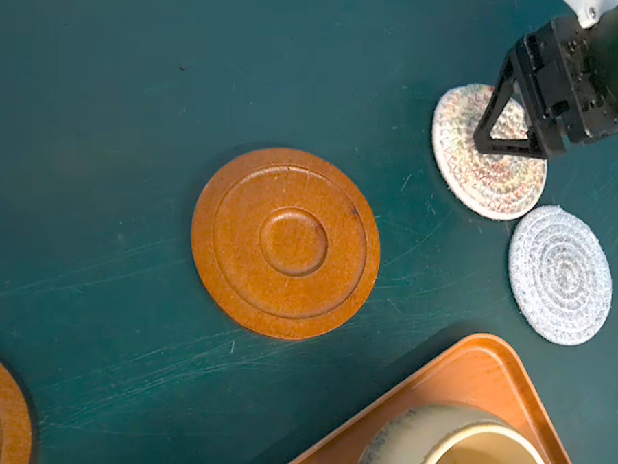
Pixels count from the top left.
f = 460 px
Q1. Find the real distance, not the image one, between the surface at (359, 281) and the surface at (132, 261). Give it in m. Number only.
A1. 0.121

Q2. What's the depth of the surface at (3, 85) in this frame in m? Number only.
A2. 0.288

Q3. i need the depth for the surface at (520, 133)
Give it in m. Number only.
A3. 0.342

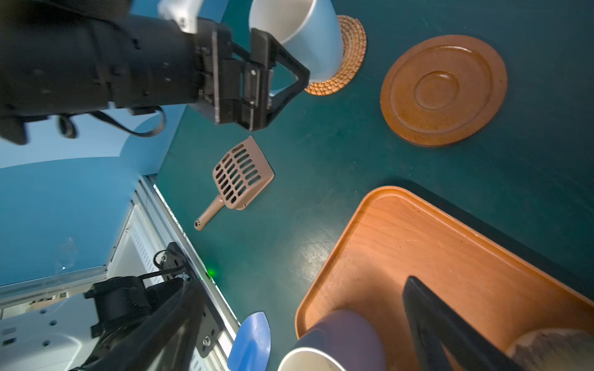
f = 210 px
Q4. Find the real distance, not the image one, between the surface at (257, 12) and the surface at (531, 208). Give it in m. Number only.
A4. 0.309

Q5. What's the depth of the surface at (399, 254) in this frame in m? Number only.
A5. 0.225

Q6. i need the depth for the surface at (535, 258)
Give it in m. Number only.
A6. 0.176

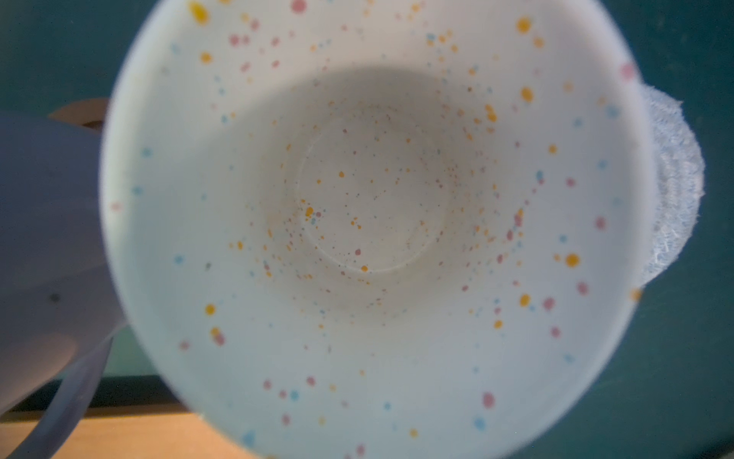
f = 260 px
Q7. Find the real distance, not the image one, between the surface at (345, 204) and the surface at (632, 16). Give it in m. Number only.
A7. 0.174

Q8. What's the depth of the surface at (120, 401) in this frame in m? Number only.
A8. 0.154

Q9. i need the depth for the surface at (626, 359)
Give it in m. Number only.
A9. 0.161

